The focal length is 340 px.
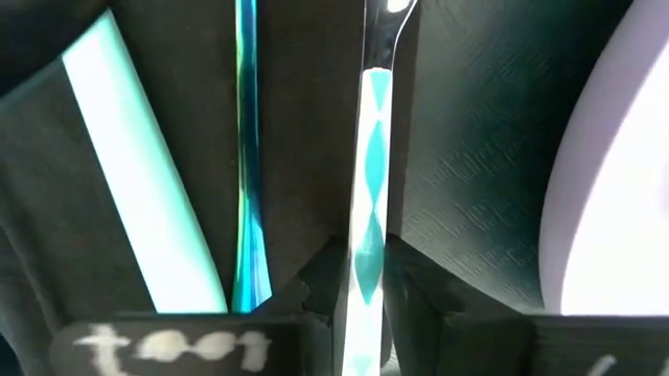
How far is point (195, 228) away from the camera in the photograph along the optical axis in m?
0.104

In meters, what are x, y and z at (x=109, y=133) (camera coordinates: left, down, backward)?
(0.060, -0.015, -0.088)

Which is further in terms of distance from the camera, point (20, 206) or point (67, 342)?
point (20, 206)

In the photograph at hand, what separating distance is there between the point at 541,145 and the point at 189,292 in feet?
0.411

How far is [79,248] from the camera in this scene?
0.326ft

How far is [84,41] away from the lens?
0.261 ft

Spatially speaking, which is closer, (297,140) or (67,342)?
(67,342)

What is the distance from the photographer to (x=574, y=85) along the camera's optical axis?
104 mm

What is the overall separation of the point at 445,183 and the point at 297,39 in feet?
0.207

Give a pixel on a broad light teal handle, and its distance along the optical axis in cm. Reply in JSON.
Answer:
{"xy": [137, 179], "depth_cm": 9.4}

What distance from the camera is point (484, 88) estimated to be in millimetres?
100

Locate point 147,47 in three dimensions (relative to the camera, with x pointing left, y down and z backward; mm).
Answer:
(48, -36, -84)

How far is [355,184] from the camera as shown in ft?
0.329

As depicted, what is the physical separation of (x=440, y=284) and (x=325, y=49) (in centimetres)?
6.5

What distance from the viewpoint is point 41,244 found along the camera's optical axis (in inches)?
3.82

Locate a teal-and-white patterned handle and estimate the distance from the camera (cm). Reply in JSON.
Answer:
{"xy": [368, 209], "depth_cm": 9.9}

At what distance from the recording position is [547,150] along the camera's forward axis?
0.112 m

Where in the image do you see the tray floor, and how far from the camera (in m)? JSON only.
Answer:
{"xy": [471, 136], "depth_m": 0.105}

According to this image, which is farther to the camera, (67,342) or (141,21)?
(141,21)

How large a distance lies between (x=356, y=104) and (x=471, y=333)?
6.6 centimetres
